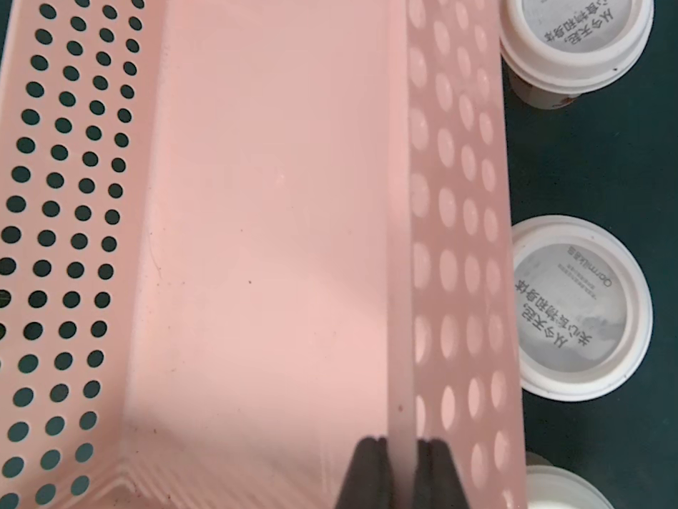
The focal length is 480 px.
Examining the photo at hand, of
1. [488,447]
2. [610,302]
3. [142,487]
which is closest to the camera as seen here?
[488,447]

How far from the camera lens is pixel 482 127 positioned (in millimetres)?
134

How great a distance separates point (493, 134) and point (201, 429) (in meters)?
0.189

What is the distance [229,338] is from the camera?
9.41 inches

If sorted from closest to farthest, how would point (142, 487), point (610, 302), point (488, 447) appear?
1. point (488, 447)
2. point (610, 302)
3. point (142, 487)

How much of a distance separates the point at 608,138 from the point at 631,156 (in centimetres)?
1.6

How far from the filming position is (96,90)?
0.271 meters

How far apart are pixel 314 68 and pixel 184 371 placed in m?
0.154

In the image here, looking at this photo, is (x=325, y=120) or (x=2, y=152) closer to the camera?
(x=325, y=120)

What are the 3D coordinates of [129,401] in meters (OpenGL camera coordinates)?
(-0.110, -0.071, -0.281)

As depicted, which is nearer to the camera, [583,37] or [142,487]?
[583,37]

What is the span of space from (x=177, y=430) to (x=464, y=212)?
0.643 feet

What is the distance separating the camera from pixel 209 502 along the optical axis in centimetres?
23.8

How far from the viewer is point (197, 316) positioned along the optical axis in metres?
0.254

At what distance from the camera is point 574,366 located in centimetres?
19.7

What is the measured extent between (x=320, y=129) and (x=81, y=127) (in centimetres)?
14.0

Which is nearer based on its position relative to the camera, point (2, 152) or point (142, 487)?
point (2, 152)

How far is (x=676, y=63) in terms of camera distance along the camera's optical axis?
10.06 inches

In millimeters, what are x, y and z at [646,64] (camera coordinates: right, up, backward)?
(184, 105, -260)

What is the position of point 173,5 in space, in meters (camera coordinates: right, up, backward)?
(-0.101, 0.144, -0.293)

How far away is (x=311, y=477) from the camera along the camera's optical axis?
8.07 inches

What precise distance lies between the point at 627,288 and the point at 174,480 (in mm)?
224

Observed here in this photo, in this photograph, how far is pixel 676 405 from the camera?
249mm
